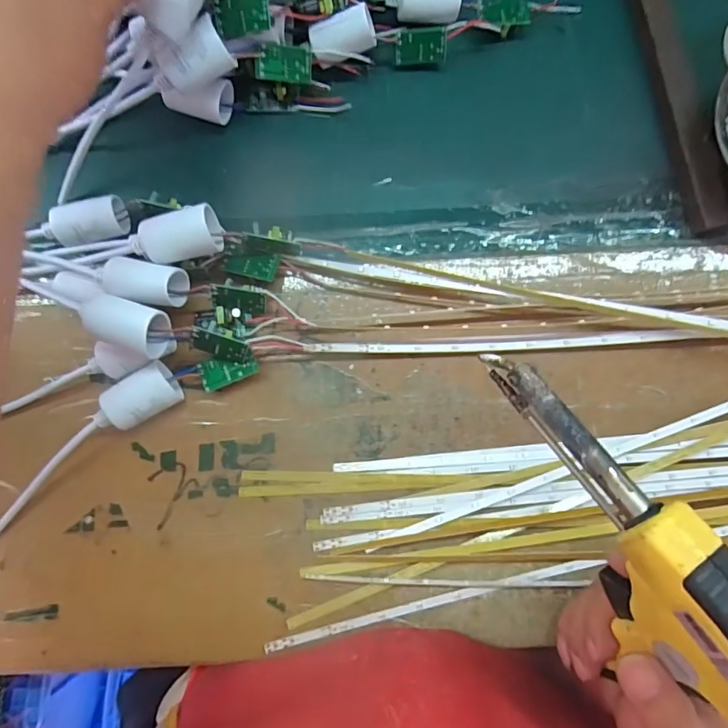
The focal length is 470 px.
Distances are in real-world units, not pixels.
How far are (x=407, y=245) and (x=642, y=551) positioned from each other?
0.233 meters

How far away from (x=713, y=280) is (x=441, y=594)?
0.934 ft

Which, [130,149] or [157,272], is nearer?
[157,272]

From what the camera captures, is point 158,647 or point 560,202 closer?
point 158,647

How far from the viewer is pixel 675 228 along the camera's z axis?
1.105 ft

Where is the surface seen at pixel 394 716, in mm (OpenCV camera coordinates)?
(14, 164, 219)

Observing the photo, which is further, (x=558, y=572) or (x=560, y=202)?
(x=560, y=202)

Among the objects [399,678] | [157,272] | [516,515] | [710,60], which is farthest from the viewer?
[710,60]

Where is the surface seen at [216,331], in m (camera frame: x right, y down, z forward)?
(-0.093, -0.020, 0.296)

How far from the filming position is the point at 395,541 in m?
0.309

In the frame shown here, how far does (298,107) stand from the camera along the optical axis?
0.348 m

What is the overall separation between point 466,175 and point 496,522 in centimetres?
24.8

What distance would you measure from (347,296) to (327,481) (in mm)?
128

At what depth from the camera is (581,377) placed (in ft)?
1.064

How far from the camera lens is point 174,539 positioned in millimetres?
314

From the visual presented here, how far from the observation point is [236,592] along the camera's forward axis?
310 mm

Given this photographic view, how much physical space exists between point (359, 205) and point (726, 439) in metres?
0.293

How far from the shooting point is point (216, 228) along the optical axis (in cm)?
29.7

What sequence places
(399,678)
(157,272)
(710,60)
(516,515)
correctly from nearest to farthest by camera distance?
(399,678) < (157,272) < (516,515) < (710,60)

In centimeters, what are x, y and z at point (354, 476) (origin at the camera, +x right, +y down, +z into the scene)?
(-0.6, 7.5, 31.4)

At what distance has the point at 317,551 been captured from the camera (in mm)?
309

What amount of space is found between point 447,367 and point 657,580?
169 mm

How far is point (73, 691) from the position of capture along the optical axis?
65.8 centimetres
